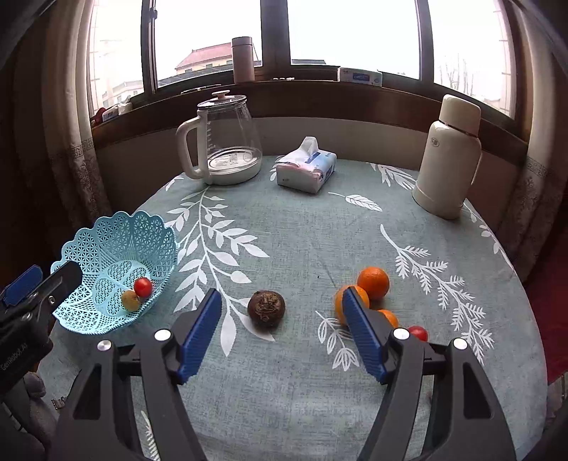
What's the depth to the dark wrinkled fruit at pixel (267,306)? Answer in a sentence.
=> The camera sees the dark wrinkled fruit at pixel (267,306) at a depth of 21.4 centimetres.
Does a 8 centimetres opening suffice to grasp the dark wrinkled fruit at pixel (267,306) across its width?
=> Yes
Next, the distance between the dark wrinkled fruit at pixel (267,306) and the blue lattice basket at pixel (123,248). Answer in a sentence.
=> The blue lattice basket at pixel (123,248) lies at a distance from the dark wrinkled fruit at pixel (267,306) of about 25.4 centimetres.
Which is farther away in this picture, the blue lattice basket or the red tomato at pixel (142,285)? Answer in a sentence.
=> Between the blue lattice basket and the red tomato at pixel (142,285), the greater distance from the camera belongs to the blue lattice basket.
